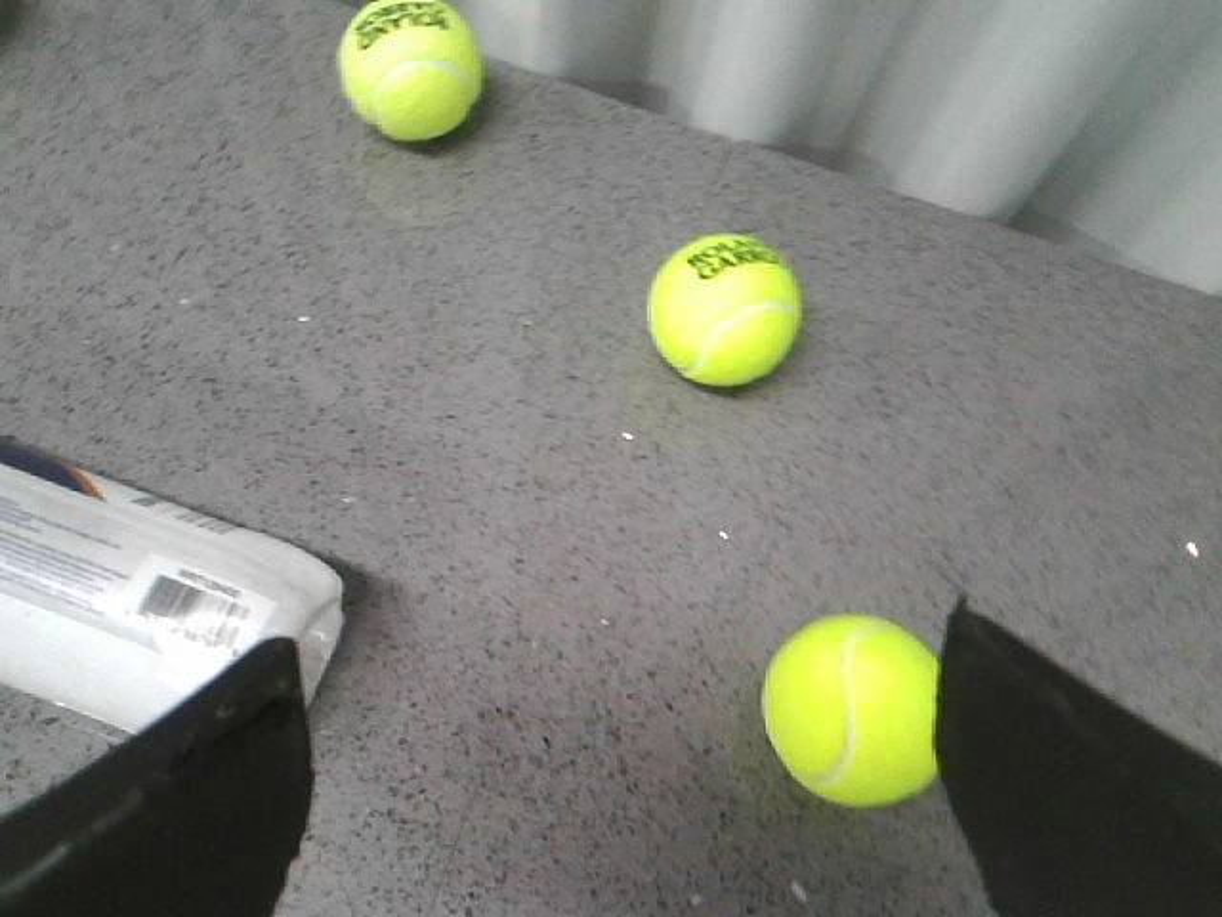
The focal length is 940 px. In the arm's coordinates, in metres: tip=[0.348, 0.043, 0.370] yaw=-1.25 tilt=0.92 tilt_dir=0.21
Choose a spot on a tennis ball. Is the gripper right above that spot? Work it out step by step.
Tennis ball: pixel (850, 682)
Where the gripper would land: (522, 910)
Error right in the picture ≈ 0.105 m
Error up in the picture ≈ 0.062 m
Picture right, in the arm's axes = (cos(yaw), sin(yaw)) = (cos(-1.25), sin(-1.25)) = (0.315, -0.949)
Picture up, in the arm's axes = (-sin(yaw), cos(yaw)) = (0.949, 0.315)
Move = error right × picture right + error up × picture up = 0.105 × (0.315, -0.949) + 0.062 × (0.949, 0.315) = (0.092, -0.080) m
Goal = tip + move = (0.348, 0.043) + (0.092, -0.080) = (0.440, -0.037) m
Distance to move = √(0.092² + (-0.080)²) = 0.122 m
Lined up (within 0.02 m)? 0.122 ≥ 0.02, so no
